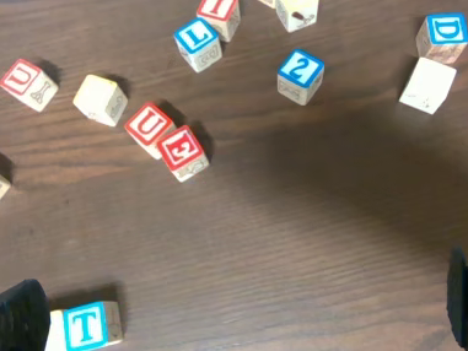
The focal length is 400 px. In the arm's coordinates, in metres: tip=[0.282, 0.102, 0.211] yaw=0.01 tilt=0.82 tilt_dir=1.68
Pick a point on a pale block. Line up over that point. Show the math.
Pale block: pixel (424, 95)
Going straight down, the gripper lands at: (273, 324)
Error right in the image ≈ 0.127 m
Error up in the image ≈ 0.174 m
Image right, in the arm's axes = (cos(yaw), sin(yaw)) = (cos(0.01), sin(0.01)) = (1.000, 0.010)
Image up, in the arm's axes = (-sin(yaw), cos(yaw)) = (-0.010, 1.000)
Move = error right × image right + error up × image up = 0.127 × (1.000, 0.010) + 0.174 × (-0.010, 1.000) = (0.125, 0.175) m
Goal = tip + move = (0.282, 0.102) + (0.125, 0.175) = (0.407, 0.277) m
Distance to move = √(0.125² + 0.175²) = 0.215 m
Already lined up (within 0.02 m)? 0.215 ≥ 0.02, so no
